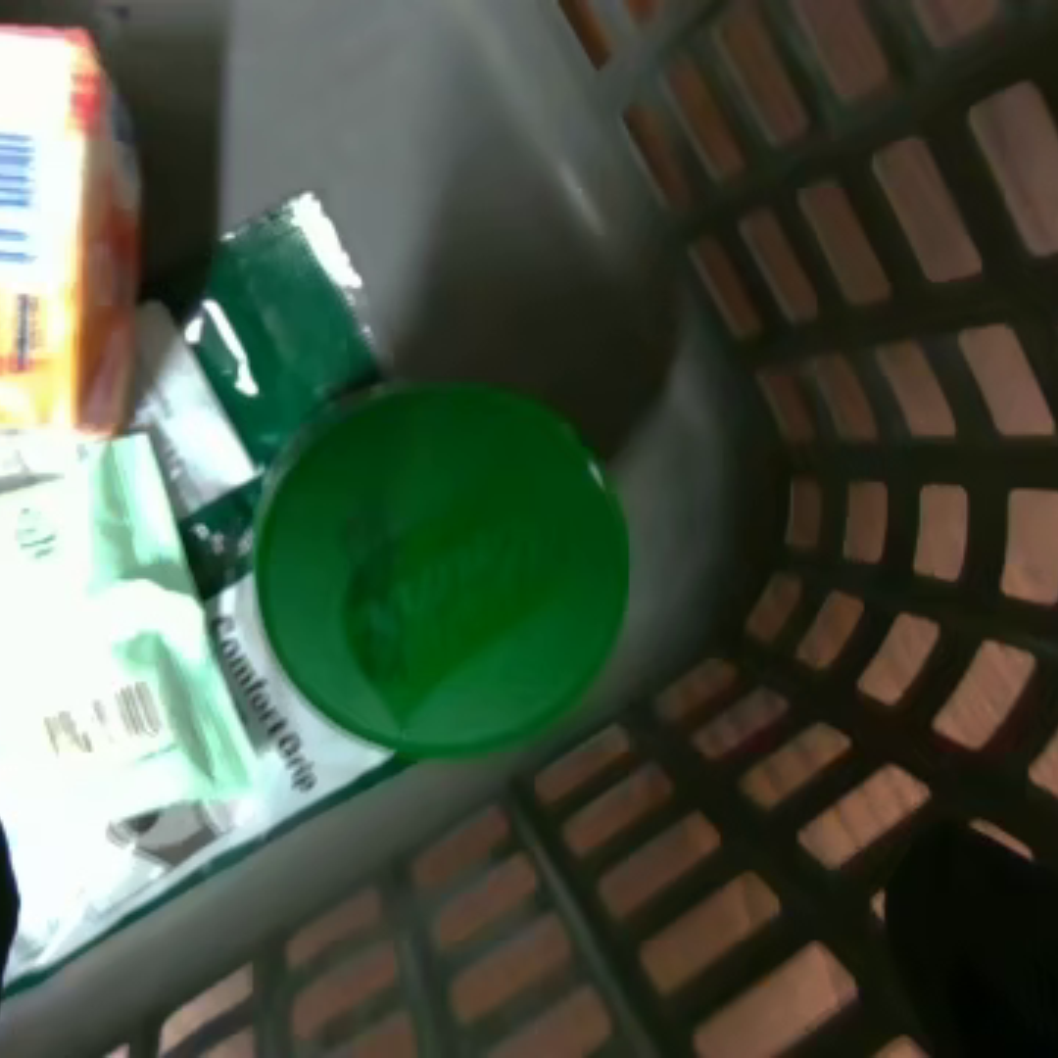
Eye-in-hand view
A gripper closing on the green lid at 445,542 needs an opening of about 6.1 centimetres.
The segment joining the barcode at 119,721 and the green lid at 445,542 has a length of 9.9 centimetres.
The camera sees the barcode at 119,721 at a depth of 21.2 centimetres.
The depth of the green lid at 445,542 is 15.9 centimetres.
